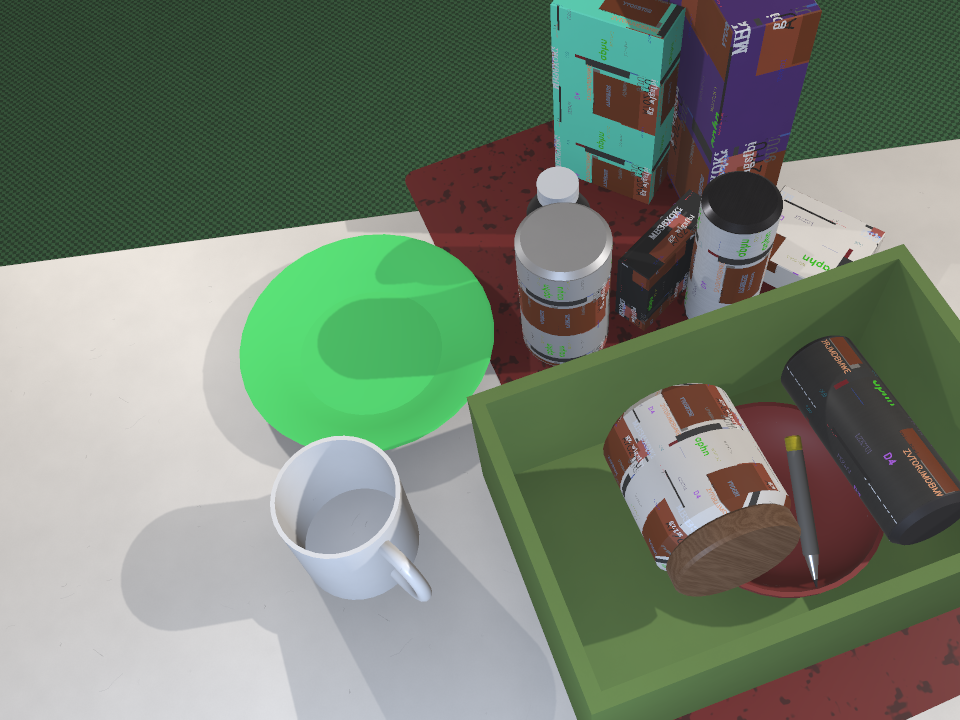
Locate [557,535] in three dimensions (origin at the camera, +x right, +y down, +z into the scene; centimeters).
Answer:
(5.3, 12.1, 68.1)

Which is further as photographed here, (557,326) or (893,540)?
(557,326)

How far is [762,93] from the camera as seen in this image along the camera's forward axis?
2.215ft

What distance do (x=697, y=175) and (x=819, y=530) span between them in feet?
0.923

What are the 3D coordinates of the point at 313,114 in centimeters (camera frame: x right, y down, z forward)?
(-37.3, -54.9, 220.9)

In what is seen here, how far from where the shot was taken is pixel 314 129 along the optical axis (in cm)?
218.6

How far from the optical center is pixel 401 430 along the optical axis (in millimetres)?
717

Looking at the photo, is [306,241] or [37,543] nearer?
[37,543]

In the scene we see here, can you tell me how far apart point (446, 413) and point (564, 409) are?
0.104 metres

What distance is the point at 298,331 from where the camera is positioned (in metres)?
0.782

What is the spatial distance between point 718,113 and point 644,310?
15.0cm

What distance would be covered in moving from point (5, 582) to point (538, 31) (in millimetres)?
1885

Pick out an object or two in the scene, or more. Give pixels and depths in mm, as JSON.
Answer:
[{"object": "can", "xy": [873, 440], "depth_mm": 600}, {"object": "box", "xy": [615, 90], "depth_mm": 734}]

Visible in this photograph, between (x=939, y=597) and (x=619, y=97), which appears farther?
(x=619, y=97)

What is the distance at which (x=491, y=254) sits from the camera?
81.1 cm

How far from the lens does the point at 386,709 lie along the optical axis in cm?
63.6

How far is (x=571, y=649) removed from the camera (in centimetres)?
52.6

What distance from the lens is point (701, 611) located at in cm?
64.7
